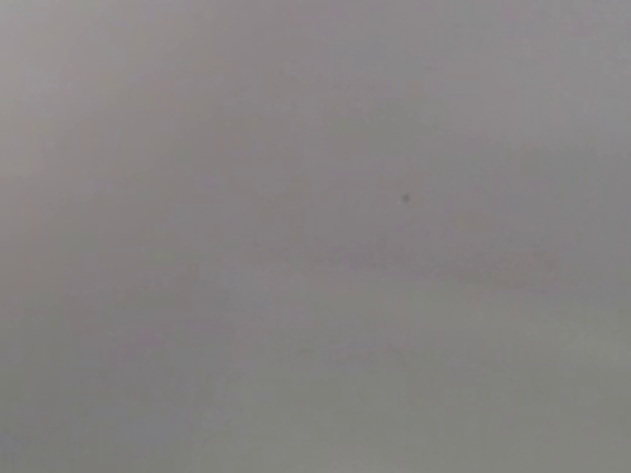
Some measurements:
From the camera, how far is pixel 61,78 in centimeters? 40.6 cm
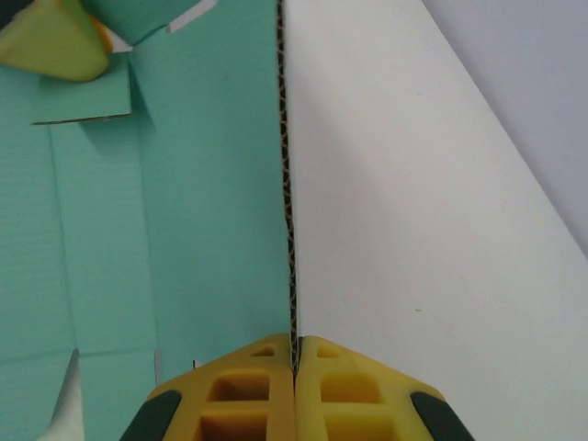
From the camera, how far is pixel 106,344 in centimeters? 18.2 cm
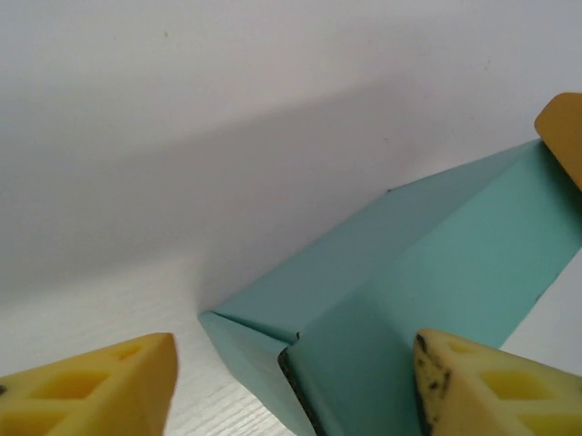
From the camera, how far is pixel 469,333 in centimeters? 10.8 cm
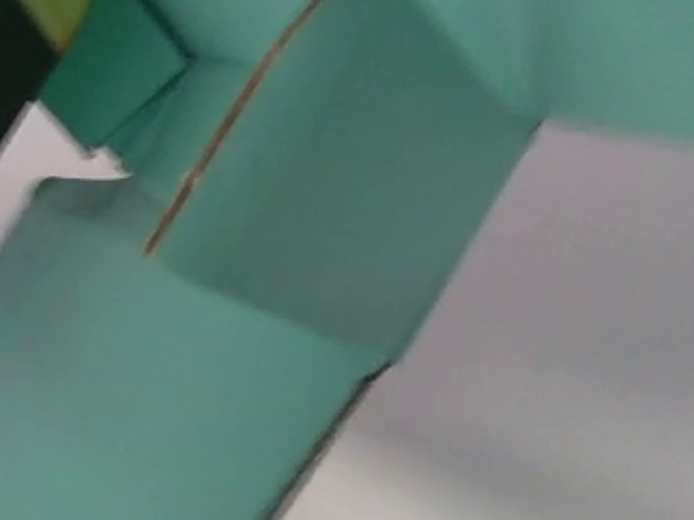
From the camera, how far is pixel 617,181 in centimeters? 30.0 cm
